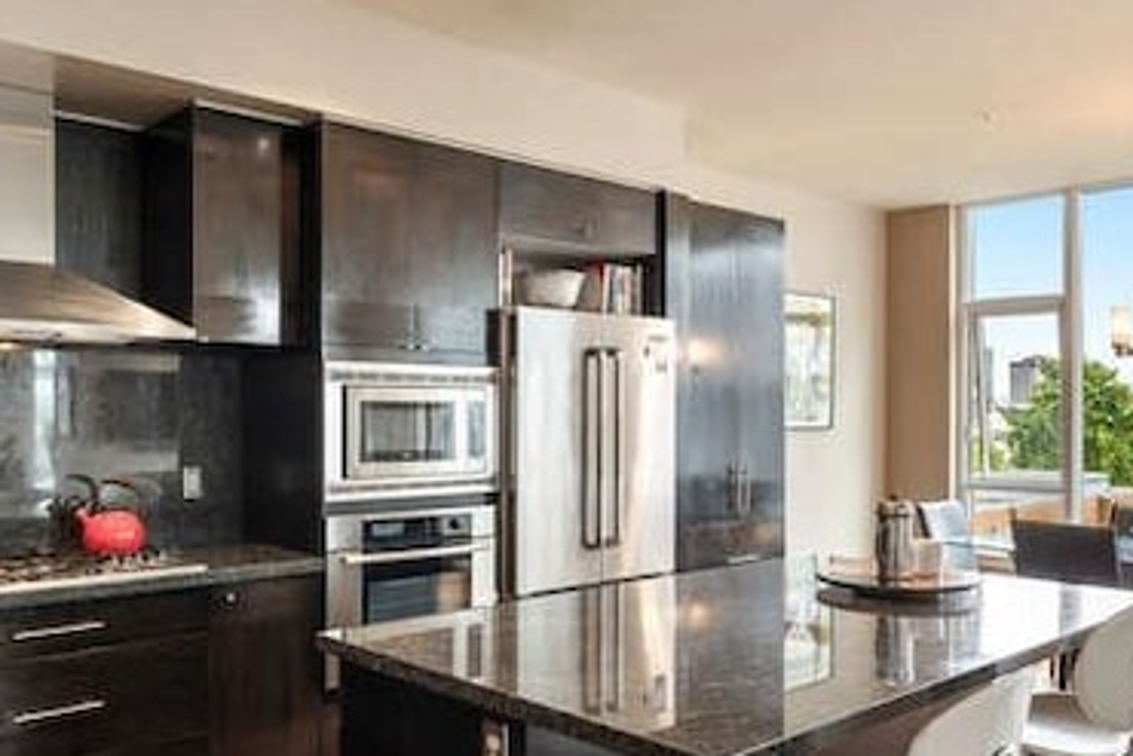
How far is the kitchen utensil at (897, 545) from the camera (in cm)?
288.5
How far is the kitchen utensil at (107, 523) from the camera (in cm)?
353.3
